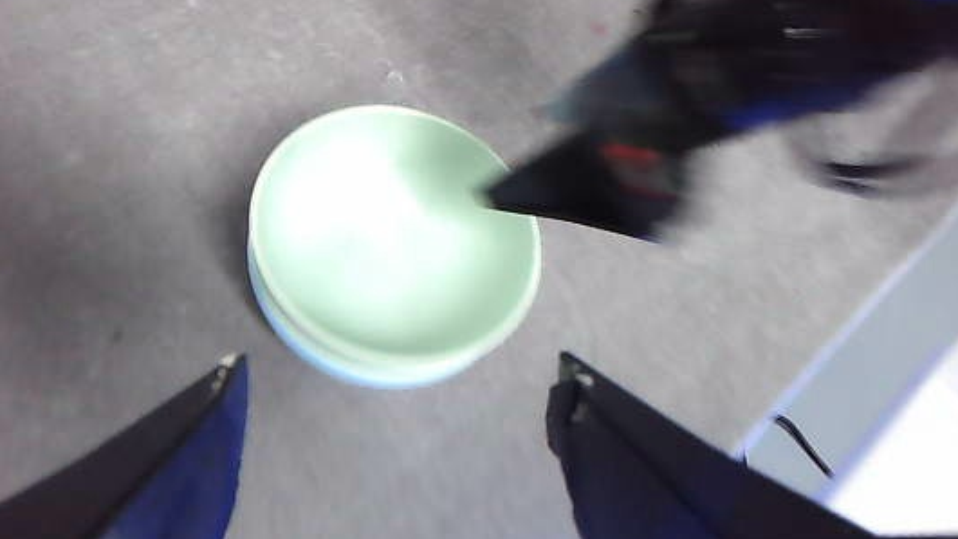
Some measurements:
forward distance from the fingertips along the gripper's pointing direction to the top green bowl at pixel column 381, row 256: 29.0 cm
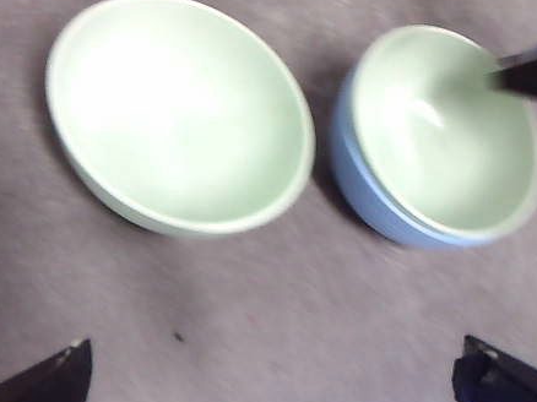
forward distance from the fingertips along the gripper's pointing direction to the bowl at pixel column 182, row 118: 23.7 cm
